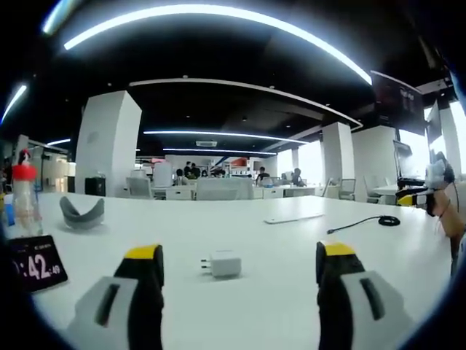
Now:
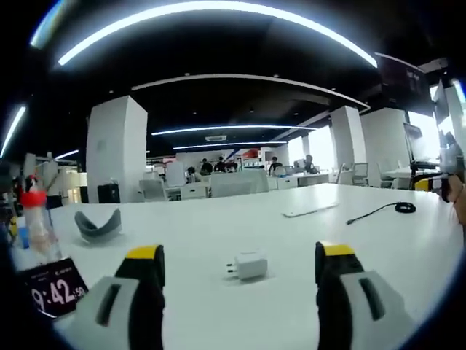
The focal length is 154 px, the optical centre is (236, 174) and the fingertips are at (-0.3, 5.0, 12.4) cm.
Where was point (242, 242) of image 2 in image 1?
[220, 243]
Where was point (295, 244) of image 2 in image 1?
[273, 249]
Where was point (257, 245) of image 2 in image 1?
[234, 246]
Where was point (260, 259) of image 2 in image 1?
[234, 258]
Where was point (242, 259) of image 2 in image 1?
[216, 257]
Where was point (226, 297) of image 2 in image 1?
[197, 292]
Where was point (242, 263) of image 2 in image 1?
[216, 260]
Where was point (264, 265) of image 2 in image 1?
[238, 264]
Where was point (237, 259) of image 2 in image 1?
[211, 255]
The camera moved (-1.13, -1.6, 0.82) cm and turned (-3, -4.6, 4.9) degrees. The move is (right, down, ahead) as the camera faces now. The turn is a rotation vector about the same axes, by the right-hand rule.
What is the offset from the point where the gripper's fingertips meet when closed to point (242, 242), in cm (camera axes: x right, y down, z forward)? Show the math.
In image 1: (220, 243)
Lens distortion: small
Corrected for the turn = (220, 243) rotated by (3, 4.6, -4.9) degrees = (238, 234)
Disparity in y = 234 - 242 = -8 px, too small to triangulate
Depth by eye ≈ 35.0 cm
Right of the camera ≈ 1.5 cm
Down from the camera ≈ 16.6 cm
From the fingertips = (right, down, depth) - fingertips = (1.5, 16.6, 35.0) - (-0.3, 5.0, 12.4) = (1.8, 11.6, 22.6) cm
Between the fingers? no
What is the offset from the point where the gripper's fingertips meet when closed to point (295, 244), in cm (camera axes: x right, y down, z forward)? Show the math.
In image 1: (273, 249)
Lens distortion: too large to triangulate
Depth by eye ≈ 30.1 cm
Right of the camera ≈ 13.0 cm
Down from the camera ≈ 15.7 cm
From the fingertips = (right, down, depth) - fingertips = (13.0, 15.7, 30.1) - (-0.3, 5.0, 12.4) = (13.3, 10.7, 17.7) cm
Between the fingers? no
